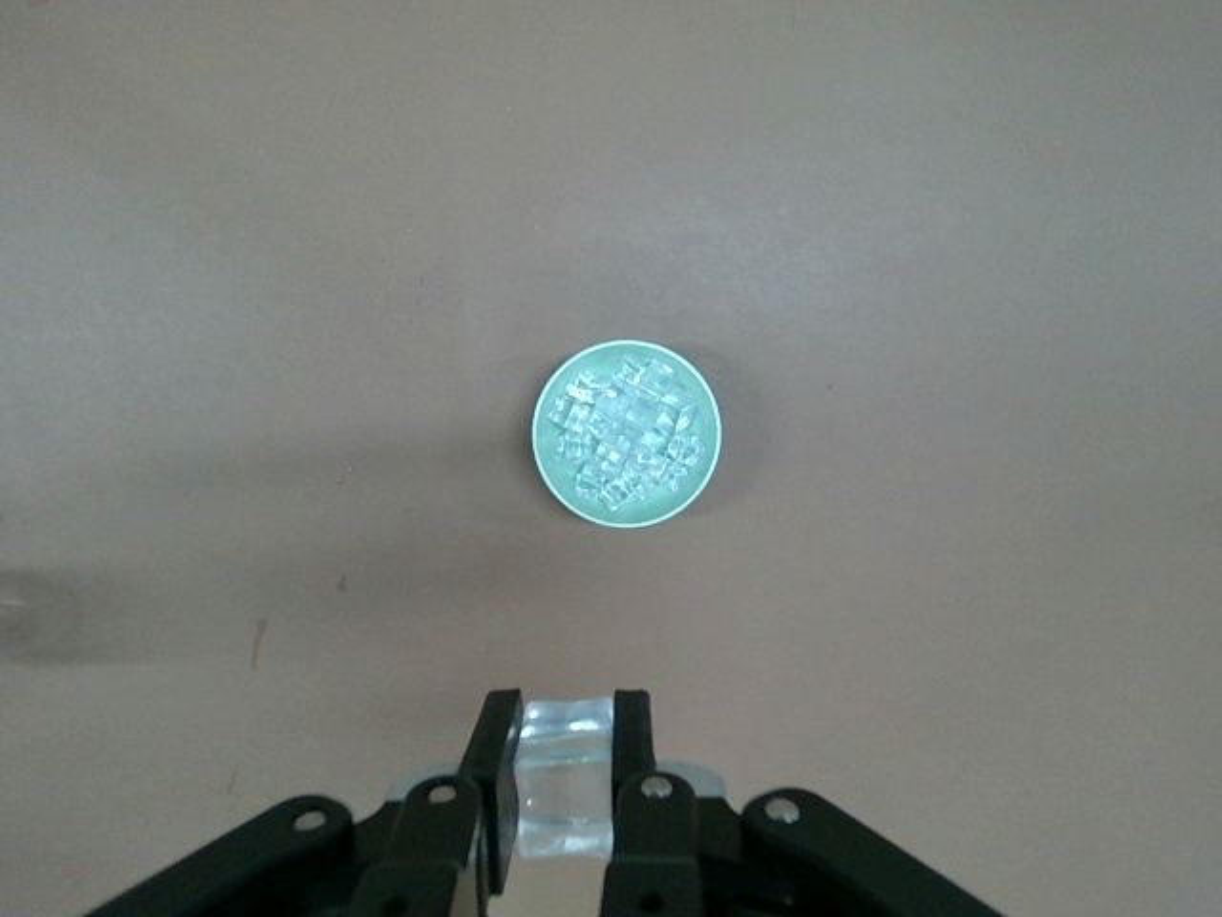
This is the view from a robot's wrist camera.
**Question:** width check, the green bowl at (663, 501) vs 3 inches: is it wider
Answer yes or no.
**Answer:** Yes.

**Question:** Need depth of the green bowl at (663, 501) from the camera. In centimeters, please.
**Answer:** 54.9 centimeters.

